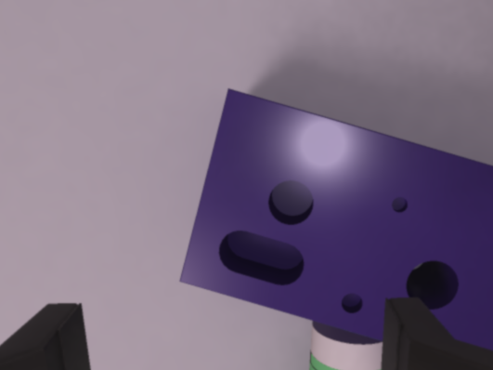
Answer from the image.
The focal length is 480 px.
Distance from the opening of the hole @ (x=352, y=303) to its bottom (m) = 0.008
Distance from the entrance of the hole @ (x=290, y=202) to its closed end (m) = 0.021
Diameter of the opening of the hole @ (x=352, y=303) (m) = 0.010
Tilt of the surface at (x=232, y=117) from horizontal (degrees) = 0
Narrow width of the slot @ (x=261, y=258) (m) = 0.020
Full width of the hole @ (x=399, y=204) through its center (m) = 0.007
